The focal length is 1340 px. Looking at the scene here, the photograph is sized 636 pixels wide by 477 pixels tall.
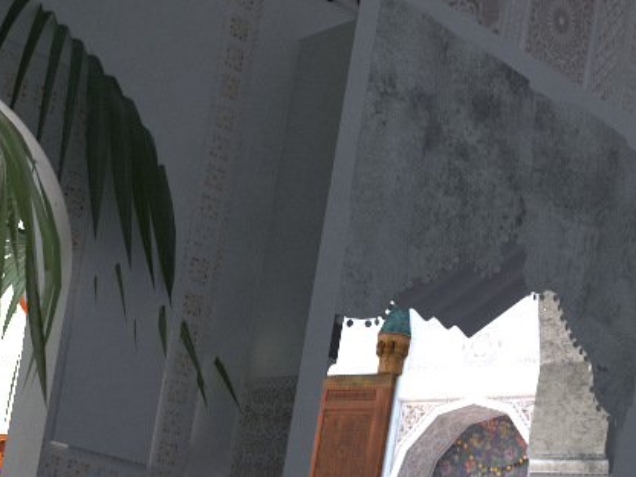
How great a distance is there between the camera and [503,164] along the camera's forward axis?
3.44 metres

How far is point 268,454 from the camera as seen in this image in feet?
9.99

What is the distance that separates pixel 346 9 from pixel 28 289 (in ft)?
5.11

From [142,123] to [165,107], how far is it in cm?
8

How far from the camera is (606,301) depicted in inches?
145

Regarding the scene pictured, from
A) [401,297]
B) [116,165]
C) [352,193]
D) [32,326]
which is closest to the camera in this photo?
[32,326]

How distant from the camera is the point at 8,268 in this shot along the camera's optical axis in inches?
141

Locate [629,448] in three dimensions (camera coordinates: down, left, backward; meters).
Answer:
(0.57, -0.85, -3.70)

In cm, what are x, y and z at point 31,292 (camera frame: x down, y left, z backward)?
(9, 48, -224)

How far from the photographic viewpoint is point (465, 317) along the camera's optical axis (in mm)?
4723

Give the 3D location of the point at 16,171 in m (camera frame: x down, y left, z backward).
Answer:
(-0.11, 0.50, -2.29)

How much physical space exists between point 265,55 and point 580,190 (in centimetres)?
90

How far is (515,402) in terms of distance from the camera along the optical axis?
6.99 metres

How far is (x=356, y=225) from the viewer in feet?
10.1

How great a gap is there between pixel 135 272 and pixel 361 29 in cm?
73

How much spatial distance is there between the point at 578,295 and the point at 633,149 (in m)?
0.46

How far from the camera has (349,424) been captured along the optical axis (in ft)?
25.2

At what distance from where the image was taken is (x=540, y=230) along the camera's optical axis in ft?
11.6

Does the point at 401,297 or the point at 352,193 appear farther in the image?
the point at 401,297

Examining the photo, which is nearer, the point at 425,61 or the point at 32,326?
the point at 32,326

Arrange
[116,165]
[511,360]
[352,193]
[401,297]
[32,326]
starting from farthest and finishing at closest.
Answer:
1. [511,360]
2. [401,297]
3. [352,193]
4. [116,165]
5. [32,326]

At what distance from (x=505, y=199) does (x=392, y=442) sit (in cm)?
426
